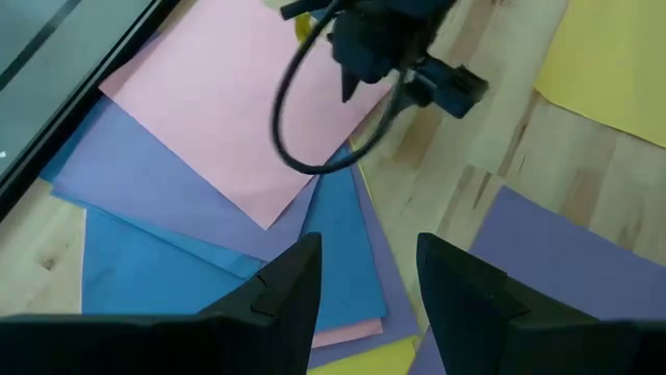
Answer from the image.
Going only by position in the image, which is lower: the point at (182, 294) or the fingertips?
the point at (182, 294)
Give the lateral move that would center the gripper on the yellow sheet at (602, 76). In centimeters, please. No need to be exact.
30 centimeters to the right
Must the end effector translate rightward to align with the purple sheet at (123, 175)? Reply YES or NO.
NO
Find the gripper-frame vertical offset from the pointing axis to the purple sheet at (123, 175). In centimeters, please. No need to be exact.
6 centimeters down
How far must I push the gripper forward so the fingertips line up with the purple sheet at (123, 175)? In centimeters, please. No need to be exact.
28 centimeters
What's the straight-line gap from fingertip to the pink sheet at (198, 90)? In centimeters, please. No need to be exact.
40 centimeters
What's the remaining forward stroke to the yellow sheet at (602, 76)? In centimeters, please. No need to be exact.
31 centimeters
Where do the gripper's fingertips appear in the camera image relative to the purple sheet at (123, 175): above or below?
below
